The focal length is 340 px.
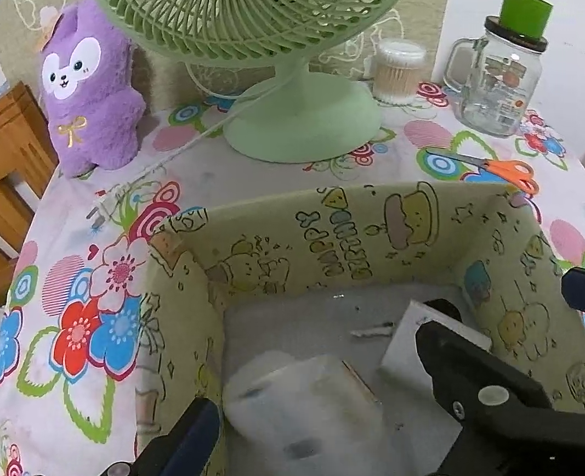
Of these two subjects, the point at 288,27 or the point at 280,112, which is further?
the point at 280,112

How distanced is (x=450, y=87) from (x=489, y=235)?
11.57 inches

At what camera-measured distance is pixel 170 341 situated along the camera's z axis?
138 millimetres

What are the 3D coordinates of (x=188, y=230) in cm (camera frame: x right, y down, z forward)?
(-5.1, -0.5, 16.2)

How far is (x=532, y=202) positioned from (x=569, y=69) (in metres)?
0.370

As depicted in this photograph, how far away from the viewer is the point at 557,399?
0.112m

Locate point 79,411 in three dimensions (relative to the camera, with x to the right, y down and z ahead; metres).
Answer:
(-0.172, 0.119, 0.198)

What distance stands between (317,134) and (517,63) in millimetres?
229

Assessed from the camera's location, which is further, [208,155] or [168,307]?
[208,155]

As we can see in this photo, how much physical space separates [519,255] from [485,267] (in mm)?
34

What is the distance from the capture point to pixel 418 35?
1.246 ft

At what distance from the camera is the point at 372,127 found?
34.4cm

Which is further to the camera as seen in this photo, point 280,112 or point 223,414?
point 280,112

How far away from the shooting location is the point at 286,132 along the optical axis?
0.330 m

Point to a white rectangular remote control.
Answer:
(305, 434)

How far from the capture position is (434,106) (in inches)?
15.08

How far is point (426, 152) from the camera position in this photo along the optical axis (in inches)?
12.78

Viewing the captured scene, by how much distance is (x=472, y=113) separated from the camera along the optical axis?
0.338 metres
